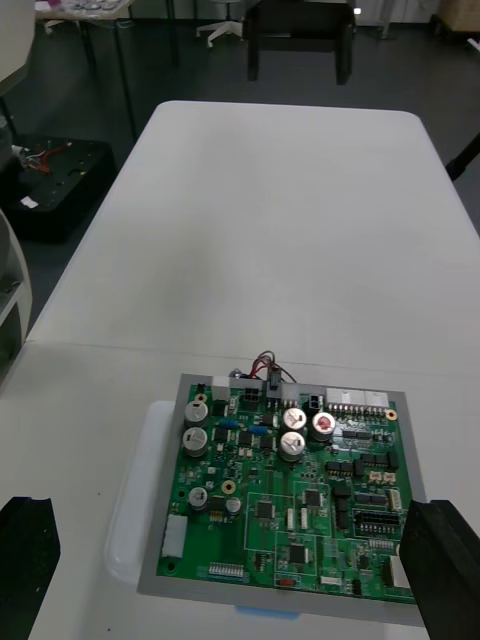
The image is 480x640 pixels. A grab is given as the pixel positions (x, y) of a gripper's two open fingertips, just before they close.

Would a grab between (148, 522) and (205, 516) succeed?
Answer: No

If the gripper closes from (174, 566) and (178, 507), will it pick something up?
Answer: No

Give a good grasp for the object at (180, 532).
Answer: [[150, 530], [202, 540]]

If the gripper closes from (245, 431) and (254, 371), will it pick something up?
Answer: Yes

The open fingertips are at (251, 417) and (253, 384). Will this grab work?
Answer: Yes

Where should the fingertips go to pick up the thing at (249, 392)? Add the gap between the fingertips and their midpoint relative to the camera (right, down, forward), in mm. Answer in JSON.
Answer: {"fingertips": [[251, 371], [251, 433]], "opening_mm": 56, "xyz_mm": [14, 65, 321]}

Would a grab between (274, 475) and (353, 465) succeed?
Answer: No

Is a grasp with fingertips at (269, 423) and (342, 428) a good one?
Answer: Yes

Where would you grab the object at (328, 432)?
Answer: [[267, 444], [342, 432]]

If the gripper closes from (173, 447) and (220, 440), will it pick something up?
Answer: Yes

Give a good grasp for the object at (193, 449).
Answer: [[171, 458], [221, 434]]

